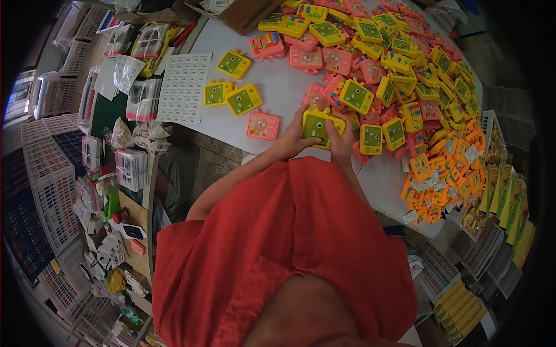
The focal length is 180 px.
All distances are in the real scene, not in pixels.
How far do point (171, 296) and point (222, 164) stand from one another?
4.240ft

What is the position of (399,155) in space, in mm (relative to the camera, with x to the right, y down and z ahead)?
(507, -96, 557)

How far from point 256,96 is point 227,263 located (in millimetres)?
506

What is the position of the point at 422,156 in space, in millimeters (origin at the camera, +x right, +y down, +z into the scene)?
(606, -95, 507)

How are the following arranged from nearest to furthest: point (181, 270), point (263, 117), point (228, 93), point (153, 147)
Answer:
point (181, 270) → point (228, 93) → point (263, 117) → point (153, 147)

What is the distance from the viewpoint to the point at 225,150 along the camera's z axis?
53.27 inches

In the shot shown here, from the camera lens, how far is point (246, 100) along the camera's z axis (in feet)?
1.758

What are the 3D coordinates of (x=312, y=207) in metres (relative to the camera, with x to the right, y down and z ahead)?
(0.060, 0.038, 0.248)

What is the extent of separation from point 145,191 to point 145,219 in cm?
16.7

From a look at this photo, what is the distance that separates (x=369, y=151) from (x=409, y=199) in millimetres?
307

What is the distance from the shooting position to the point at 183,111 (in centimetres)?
58.9

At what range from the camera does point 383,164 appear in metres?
0.596

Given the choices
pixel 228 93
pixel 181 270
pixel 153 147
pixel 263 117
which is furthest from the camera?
pixel 153 147

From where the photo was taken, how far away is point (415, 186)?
0.543 metres

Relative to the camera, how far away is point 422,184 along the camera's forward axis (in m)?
0.531

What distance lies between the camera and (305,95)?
53.4cm

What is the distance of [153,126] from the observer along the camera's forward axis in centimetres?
60.5

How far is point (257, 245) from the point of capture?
7.83 inches

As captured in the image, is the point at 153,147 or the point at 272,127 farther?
the point at 153,147

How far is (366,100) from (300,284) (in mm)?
536

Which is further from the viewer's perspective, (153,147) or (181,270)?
(153,147)

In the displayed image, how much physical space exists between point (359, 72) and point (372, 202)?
51.0 cm
